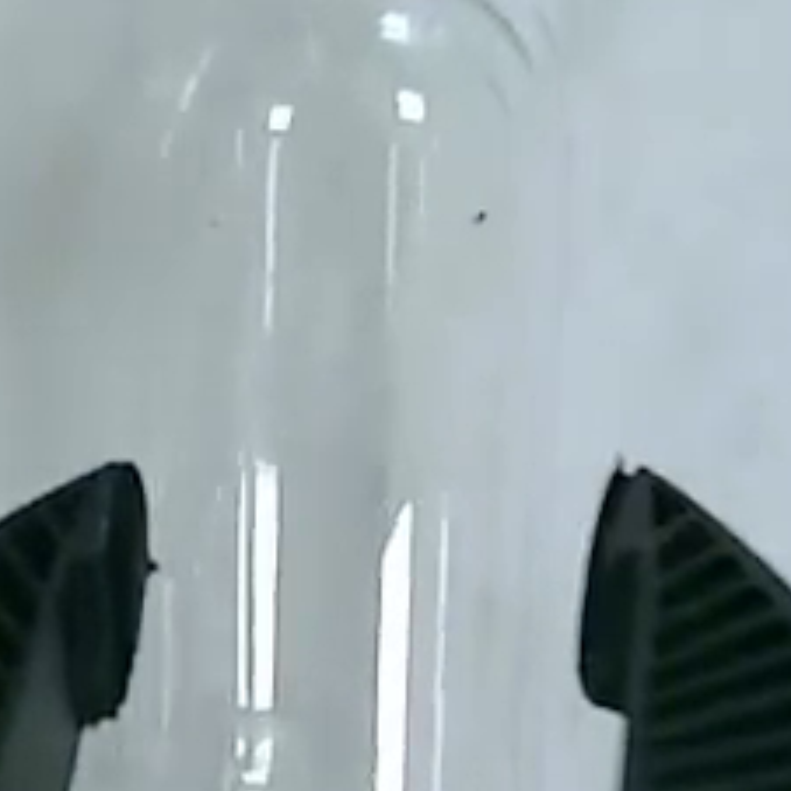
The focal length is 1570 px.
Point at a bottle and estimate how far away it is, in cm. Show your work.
Location: (351, 236)
Edges: (156, 389), (530, 394)
Apparent span = sqrt((530 - 156)**2 + (394 - 389)**2) = 374 px
Actual span ~ 4.4 cm
Depth = focal length * actual span / apparent span = 1570 * 4.4 / 374 = 18.5 cm
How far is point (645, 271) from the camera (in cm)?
18.5
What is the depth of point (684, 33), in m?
0.183
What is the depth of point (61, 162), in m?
0.176
